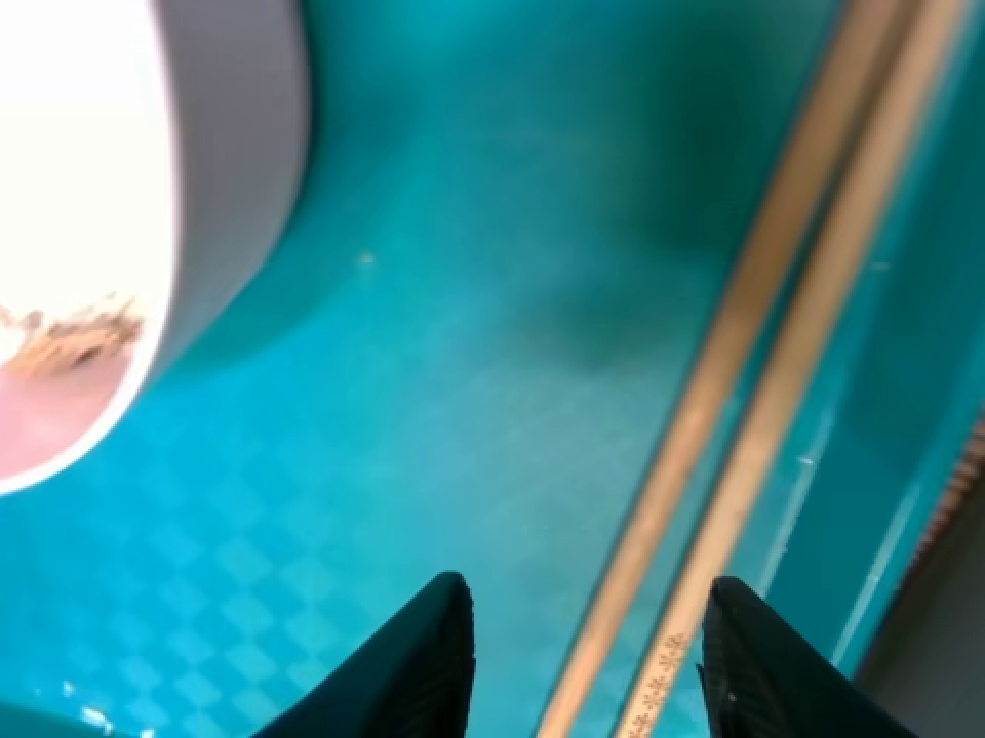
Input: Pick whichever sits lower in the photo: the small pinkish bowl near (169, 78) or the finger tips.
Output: the finger tips
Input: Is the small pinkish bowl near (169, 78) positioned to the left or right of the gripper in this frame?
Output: left
